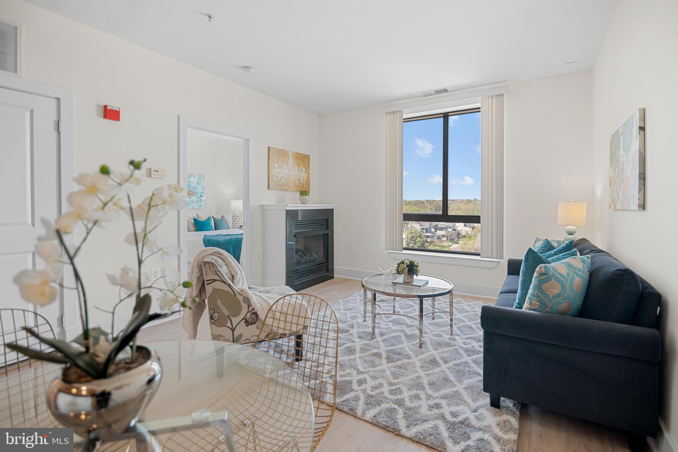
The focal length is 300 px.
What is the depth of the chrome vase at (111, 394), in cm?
58.2
